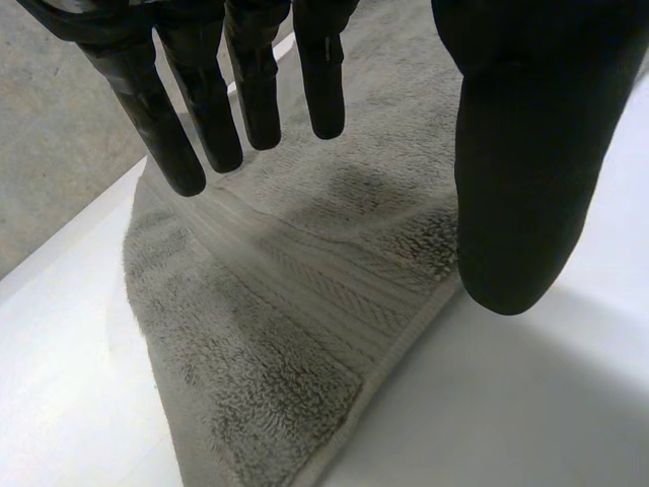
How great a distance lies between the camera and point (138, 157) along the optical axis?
2.009 ft

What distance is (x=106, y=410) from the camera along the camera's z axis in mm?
211

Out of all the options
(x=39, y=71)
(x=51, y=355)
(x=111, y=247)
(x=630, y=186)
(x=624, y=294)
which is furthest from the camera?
(x=39, y=71)

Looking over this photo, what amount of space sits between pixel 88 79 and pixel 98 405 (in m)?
0.51

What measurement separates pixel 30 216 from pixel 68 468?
1.644 feet

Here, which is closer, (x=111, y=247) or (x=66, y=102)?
(x=111, y=247)

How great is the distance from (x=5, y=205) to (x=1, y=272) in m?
0.10

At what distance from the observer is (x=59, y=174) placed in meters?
0.57

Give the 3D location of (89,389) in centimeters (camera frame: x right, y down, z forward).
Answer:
(-13.9, 8.4, 23.3)

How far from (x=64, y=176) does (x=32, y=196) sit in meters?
0.05

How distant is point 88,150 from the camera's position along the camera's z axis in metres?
0.58

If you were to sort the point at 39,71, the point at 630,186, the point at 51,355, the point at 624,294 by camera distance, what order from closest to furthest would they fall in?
the point at 624,294 → the point at 630,186 → the point at 51,355 → the point at 39,71

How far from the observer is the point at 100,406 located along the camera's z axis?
21.6 centimetres

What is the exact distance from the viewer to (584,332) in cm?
13.6

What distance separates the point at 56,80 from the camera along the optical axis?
534 millimetres

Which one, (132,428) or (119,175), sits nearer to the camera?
(132,428)

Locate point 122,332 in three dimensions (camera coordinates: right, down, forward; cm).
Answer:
(-13.2, 5.5, 25.7)

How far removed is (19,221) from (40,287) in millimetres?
196

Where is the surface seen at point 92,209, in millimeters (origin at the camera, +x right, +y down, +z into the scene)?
(-330, -53, 562)

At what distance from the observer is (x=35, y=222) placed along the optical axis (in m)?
0.57

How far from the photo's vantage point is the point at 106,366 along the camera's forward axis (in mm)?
238

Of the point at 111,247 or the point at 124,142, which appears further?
the point at 124,142

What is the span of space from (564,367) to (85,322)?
31.4 cm
